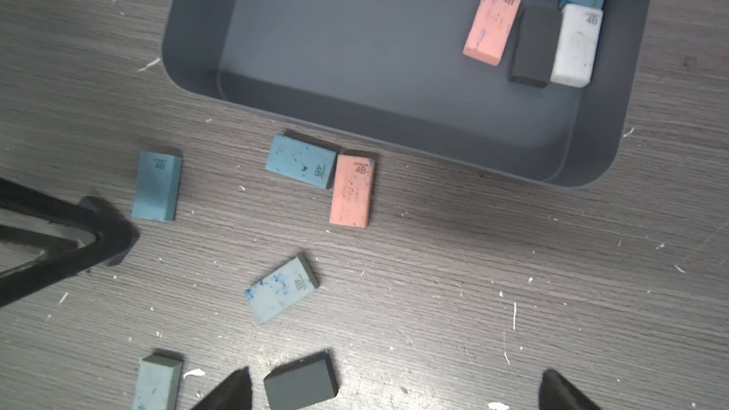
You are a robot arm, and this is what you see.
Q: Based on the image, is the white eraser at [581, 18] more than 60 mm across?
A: no
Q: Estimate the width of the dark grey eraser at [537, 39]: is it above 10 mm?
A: yes
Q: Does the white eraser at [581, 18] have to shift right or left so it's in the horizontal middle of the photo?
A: left
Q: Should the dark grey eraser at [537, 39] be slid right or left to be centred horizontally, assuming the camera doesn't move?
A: left
